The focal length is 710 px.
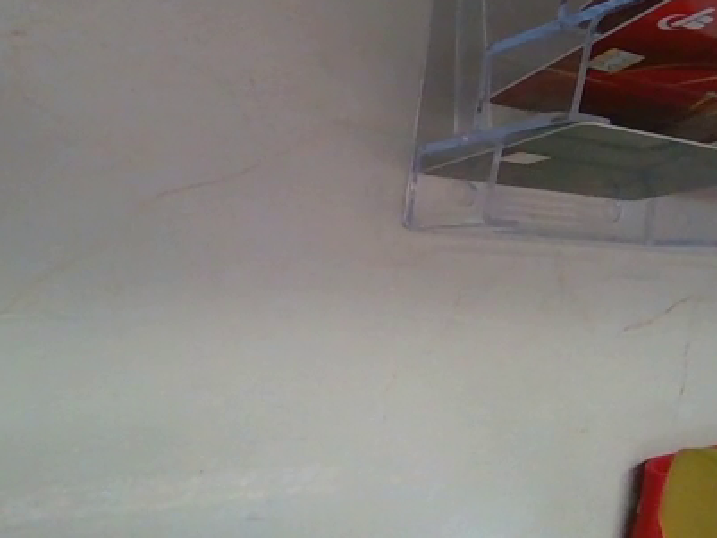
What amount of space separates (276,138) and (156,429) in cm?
7.5

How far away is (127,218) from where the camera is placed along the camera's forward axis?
0.152 m

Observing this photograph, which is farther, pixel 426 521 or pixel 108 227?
pixel 426 521

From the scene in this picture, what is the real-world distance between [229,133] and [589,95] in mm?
84

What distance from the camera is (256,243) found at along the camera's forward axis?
0.170 meters

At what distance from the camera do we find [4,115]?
135 mm

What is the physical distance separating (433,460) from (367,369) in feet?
0.130

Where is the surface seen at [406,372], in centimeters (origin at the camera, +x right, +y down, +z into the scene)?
(1.3, 2.9, 20.2)

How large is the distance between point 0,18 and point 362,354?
11.9 centimetres

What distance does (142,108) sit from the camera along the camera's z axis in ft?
0.489

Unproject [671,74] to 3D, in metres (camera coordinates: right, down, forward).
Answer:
(0.070, -0.044, 0.160)

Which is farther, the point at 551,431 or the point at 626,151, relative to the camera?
the point at 551,431

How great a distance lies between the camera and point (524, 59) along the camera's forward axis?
202 millimetres

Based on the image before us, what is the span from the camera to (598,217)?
231mm

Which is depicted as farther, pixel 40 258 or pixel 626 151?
pixel 626 151

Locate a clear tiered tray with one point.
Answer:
[438,181]

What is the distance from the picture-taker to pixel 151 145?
152 mm

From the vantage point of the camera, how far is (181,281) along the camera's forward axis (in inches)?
6.37
